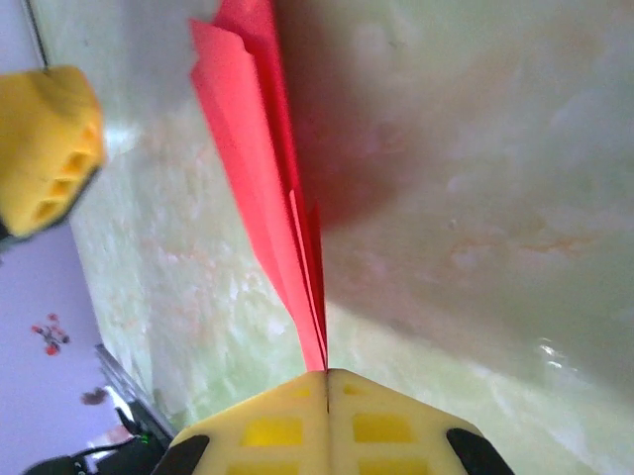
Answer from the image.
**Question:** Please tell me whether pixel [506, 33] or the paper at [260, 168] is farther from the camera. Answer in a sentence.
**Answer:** Checking pixel [506, 33] against the paper at [260, 168], the farther from the camera turns out to be the paper at [260, 168].

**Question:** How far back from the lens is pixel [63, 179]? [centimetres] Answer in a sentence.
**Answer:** From the lens, pixel [63, 179] is about 14 centimetres away.

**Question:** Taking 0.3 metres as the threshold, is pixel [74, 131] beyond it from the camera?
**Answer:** No.

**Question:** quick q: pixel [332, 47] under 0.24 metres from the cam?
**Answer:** Yes.

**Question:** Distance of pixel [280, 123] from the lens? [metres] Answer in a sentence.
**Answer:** Looking through the camera, pixel [280, 123] is about 0.12 metres away.

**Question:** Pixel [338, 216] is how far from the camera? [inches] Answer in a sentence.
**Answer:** The camera is separated from pixel [338, 216] by 5 inches.

